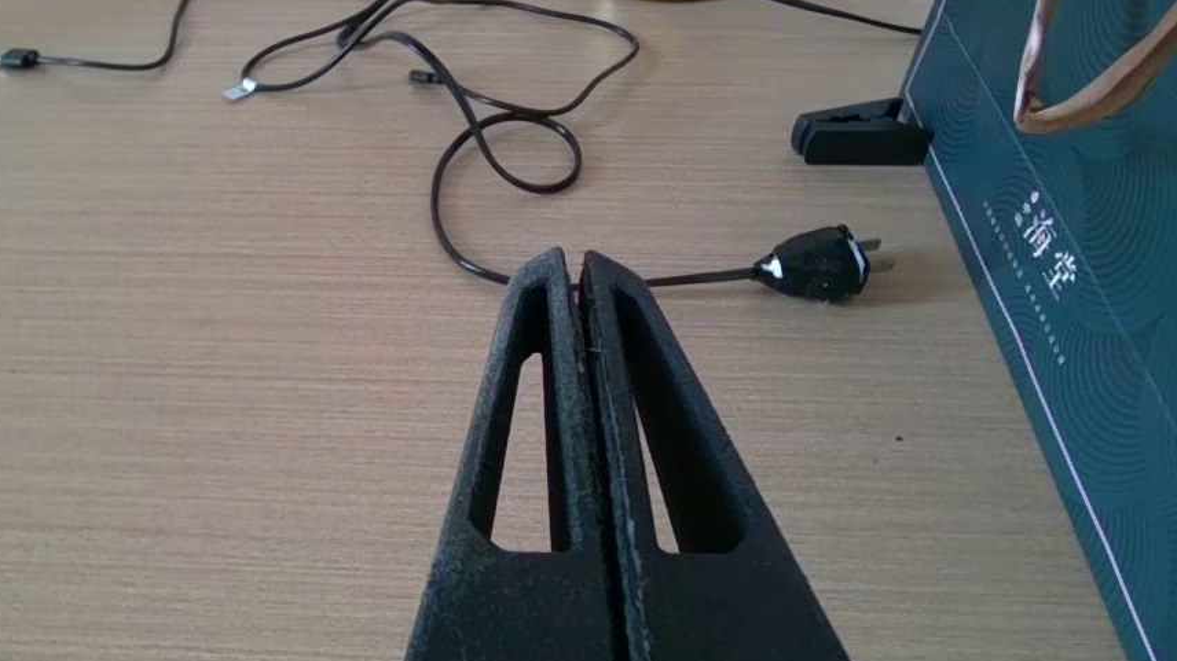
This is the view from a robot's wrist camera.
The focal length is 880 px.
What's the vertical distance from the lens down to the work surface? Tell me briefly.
The camera is at 26.5 cm.
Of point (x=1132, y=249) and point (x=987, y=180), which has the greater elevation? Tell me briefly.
It's point (x=1132, y=249).
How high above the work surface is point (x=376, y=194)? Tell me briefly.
It's 0.0 cm up.
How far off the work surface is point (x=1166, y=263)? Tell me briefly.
Its height is 8.4 cm.
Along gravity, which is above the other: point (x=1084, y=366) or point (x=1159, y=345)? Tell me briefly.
Point (x=1159, y=345) is higher.
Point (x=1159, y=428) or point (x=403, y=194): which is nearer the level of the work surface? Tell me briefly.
It's point (x=403, y=194).
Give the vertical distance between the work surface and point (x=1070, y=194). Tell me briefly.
Its height is 6.5 cm.
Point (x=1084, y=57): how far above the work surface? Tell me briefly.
Its height is 10.6 cm.
